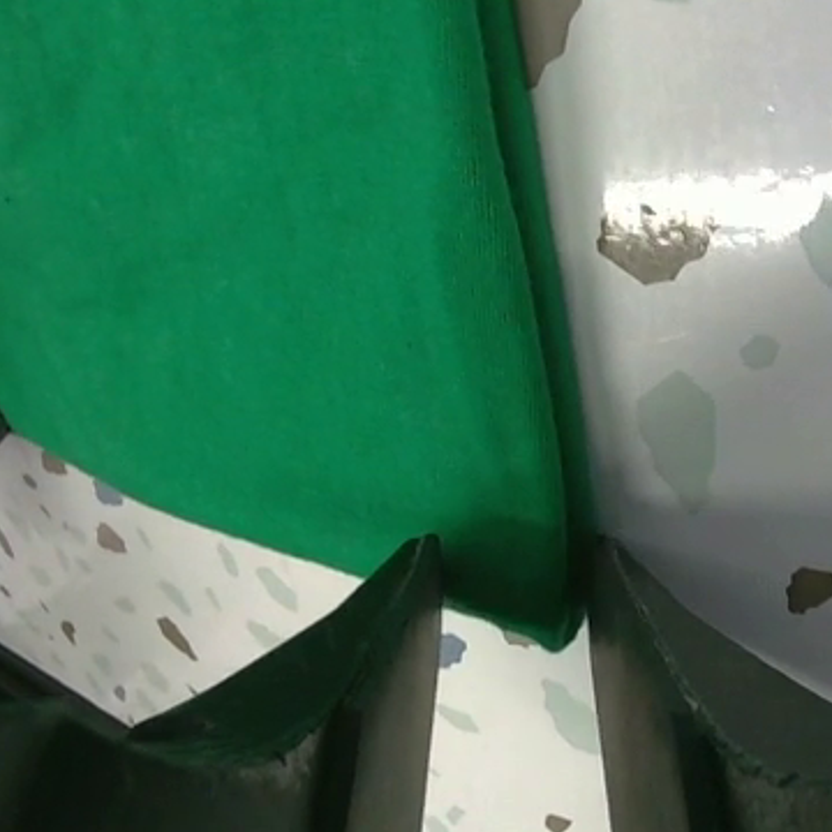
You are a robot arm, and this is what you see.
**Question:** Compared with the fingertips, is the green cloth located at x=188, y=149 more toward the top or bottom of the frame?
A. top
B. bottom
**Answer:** A

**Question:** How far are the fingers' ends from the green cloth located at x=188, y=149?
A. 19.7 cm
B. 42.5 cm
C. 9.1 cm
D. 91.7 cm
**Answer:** C

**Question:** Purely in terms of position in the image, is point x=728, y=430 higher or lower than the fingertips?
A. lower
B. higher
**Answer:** B

